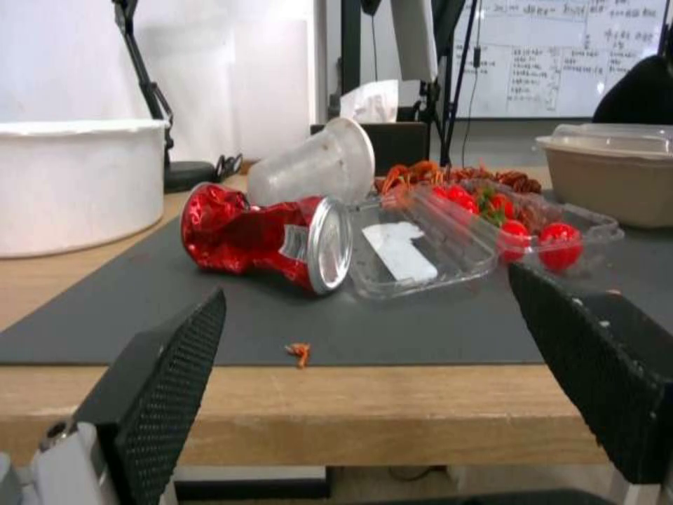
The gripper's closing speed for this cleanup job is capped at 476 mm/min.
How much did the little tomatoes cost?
The photo can't tell that.
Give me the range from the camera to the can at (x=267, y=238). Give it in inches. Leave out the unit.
10.0
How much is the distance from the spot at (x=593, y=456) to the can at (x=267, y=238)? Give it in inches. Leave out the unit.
8.3
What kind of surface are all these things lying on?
They are on a wooden table partly covered by a dark grey mat.
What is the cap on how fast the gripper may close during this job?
The closing speed is capped at 476 mm/min.
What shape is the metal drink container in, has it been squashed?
Yes, it is crushed and lying on its side.
